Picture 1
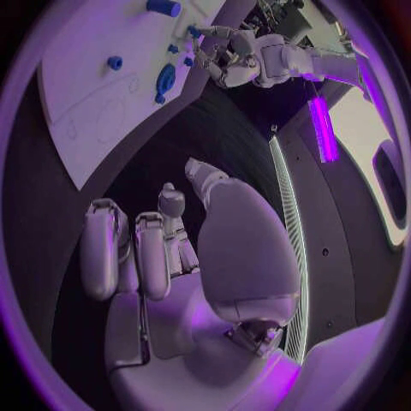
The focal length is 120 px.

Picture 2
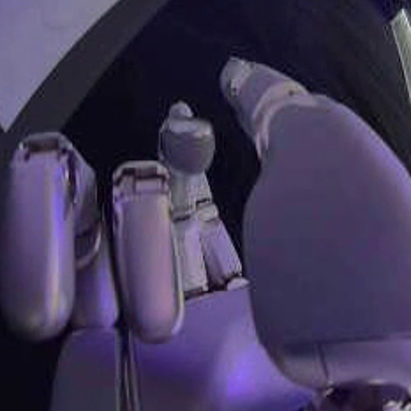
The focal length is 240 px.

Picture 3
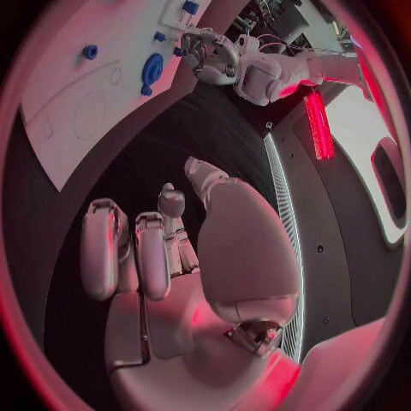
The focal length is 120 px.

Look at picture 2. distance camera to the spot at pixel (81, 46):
20.8 cm.
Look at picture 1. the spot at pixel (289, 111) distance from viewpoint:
192.2 cm.
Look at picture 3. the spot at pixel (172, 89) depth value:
34.6 cm.
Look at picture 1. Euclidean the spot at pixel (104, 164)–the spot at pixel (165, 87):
18.5 cm.
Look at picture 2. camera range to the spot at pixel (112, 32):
25.0 cm.
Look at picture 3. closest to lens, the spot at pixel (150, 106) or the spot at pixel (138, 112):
The spot at pixel (138, 112).
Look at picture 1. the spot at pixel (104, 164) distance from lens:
17.8 cm.
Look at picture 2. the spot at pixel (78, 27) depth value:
17.2 cm.
